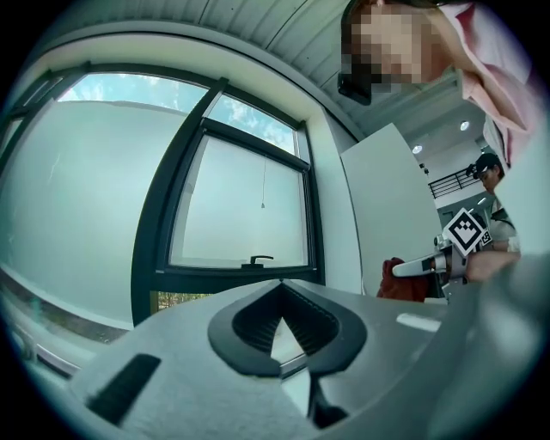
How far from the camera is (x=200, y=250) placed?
1.837 feet

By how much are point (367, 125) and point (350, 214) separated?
1.62m

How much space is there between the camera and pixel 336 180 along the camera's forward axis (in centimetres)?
85.1

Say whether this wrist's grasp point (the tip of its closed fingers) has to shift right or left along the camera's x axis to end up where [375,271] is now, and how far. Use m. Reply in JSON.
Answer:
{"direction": "right", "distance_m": 0.505}

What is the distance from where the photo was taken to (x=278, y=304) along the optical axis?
0.314ft

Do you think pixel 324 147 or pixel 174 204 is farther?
pixel 324 147

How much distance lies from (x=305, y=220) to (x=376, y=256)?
513 mm

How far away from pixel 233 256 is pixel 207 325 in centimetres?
64.3

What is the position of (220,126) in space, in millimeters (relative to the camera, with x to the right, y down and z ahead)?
(-351, -559, 668)

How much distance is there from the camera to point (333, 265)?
2.504 ft

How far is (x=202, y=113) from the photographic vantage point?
59.6 cm

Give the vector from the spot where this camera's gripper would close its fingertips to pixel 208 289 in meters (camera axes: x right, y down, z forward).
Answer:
(-0.305, 0.255, 0.371)

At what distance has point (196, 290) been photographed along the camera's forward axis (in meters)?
0.45

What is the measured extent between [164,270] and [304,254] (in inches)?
31.11

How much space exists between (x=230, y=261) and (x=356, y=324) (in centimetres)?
66.8

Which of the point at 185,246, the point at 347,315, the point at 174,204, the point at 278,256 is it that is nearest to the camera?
the point at 347,315

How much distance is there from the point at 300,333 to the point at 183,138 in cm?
81.2

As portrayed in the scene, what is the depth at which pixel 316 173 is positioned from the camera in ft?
3.35

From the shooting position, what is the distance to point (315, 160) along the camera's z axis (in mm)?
1052

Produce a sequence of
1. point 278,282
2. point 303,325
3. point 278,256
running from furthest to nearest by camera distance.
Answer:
point 278,256
point 278,282
point 303,325

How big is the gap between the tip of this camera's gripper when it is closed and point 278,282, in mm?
13

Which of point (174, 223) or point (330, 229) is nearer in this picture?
point (174, 223)

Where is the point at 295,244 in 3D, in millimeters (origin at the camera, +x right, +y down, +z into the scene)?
(123, 189, 901)

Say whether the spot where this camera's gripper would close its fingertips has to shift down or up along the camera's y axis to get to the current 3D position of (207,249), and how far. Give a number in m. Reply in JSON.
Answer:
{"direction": "down", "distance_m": 0.102}

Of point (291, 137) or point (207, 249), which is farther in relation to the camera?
point (291, 137)

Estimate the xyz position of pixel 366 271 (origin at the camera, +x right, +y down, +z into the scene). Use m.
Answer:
(0.482, 0.291, 0.599)

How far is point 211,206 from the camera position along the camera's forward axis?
64.2cm
